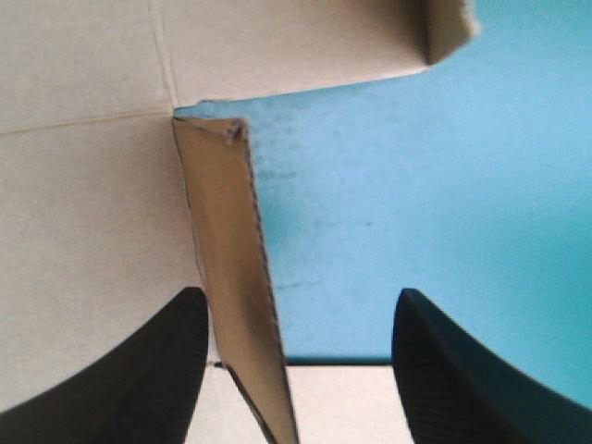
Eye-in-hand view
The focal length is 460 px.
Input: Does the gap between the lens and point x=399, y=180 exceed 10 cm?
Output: Yes.
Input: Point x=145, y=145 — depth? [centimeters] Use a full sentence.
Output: Point x=145, y=145 has a depth from the camera of 16.2 cm.
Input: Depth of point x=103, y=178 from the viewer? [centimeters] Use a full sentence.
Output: Point x=103, y=178 appears at a camera distance of 16.1 cm.
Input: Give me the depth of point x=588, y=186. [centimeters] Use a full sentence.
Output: Along the camera's viewing axis, point x=588, y=186 is 22.0 cm out.
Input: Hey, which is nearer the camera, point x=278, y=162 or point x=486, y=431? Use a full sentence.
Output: Of point x=278, y=162 and point x=486, y=431, the shallower in depth is point x=486, y=431.
